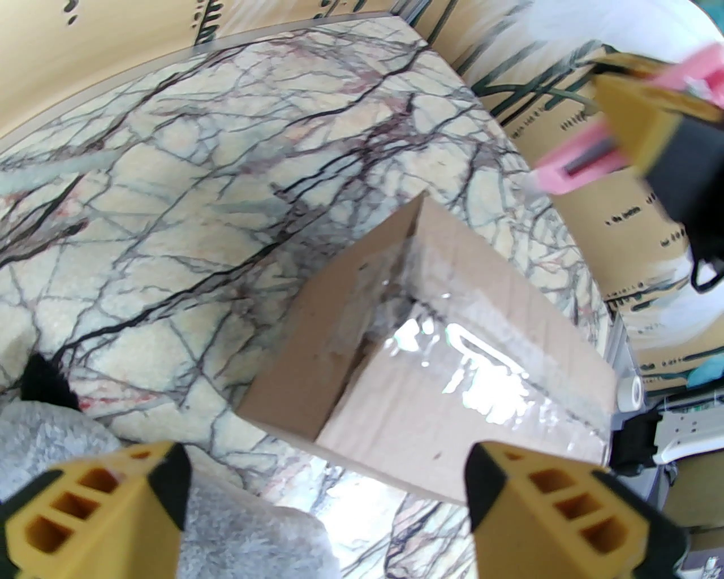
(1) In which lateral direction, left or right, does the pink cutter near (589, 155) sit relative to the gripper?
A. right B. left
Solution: A.
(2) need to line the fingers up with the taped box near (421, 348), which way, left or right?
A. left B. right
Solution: B.
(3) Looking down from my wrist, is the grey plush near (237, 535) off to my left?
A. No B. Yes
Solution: B.
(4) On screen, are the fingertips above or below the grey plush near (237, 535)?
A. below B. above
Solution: B.
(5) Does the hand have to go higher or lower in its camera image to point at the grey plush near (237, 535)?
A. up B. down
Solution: B.
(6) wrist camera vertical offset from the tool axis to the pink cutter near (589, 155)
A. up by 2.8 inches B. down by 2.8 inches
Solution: A.
